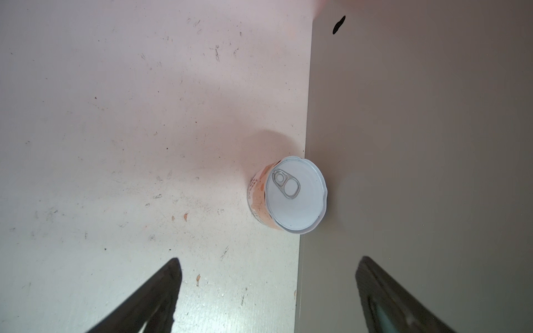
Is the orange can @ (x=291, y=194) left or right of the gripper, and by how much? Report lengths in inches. 1.0 in to the right
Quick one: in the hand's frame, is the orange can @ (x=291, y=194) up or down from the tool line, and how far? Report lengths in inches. 1.0 in down
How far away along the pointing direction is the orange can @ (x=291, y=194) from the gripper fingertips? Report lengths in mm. 97 mm
